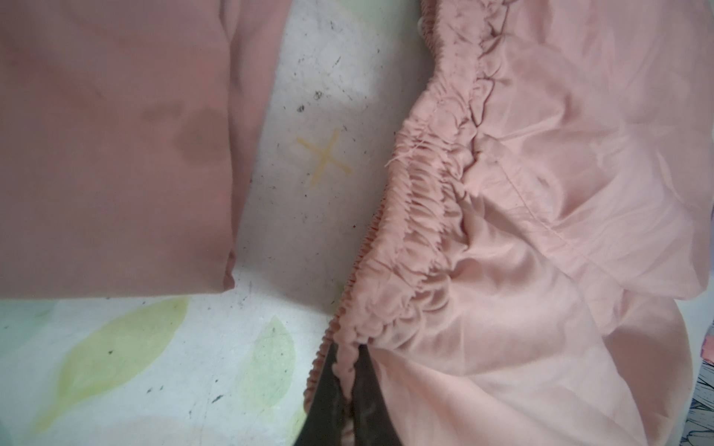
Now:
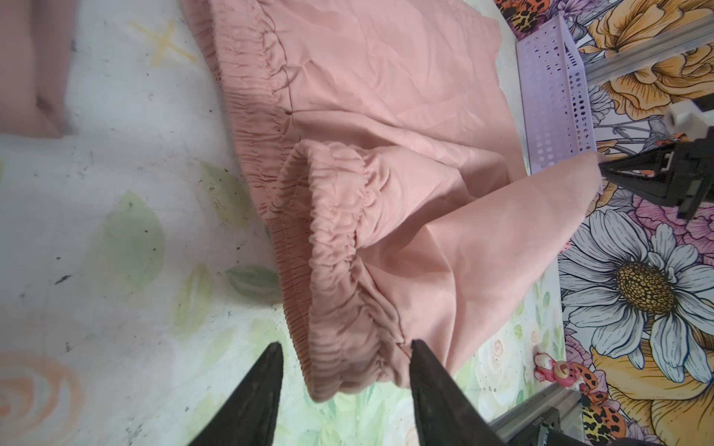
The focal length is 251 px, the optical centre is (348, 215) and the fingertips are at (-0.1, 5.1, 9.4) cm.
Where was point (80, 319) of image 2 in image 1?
[225, 432]
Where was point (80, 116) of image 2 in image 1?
[247, 249]
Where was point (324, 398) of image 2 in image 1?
out of view
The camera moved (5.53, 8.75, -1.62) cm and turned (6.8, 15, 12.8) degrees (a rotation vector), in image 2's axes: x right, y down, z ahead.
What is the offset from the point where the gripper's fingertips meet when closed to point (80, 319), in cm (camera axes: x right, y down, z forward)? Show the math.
Same point in image 1: (225, 432)
Lens distortion: small
With the camera's turn undone = (225, 432) rotated by (-6.8, -15, -12.8) degrees = (180, 576)
Parallax in y = 576 - 319 = 257 px
Pixels from centre = 576 - 215 = 361 px
Depth = (focal length * move down - pixels from centre * move ahead) / parallax = (251 * 8.75 - 361 * (-1.62)) / 257 = (2196.25 - (-584.82)) / 257 = 2781.07 / 257 = 10.8 cm
Right of the camera ≈ -11.5 cm
Down from the camera ≈ 4.2 cm
Offset = (right, down, depth) - fingertips = (-11.5, 4.2, 10.8) - (-0.1, 5.1, 9.4) = (-11.4, -0.9, 1.4) cm
Would the fingertips close on that exact spot? no
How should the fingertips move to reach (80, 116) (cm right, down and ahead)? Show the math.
Same point in image 1: (247, 249)
Lens distortion: small
With the camera's turn undone = (247, 249) rotated by (-6.8, -15, -12.8) degrees = (171, 322)
Parallax in y = 322 - 116 = 206 px
Pixels from centre = 322 - 215 = 107 px
Depth = (focal length * move down - pixels from centre * move ahead) / parallax = (251 * 8.75 - 107 * (-1.62)) / 206 = (2196.25 - (-173.34)) / 206 = 2369.59 / 206 = 11.5 cm
Right of the camera ≈ -12.3 cm
Down from the camera ≈ -4.2 cm
Offset = (right, down, depth) - fingertips = (-12.3, -4.2, 11.5) - (-0.1, 5.1, 9.4) = (-12.2, -9.3, 2.1) cm
Would the fingertips close on that exact spot? no
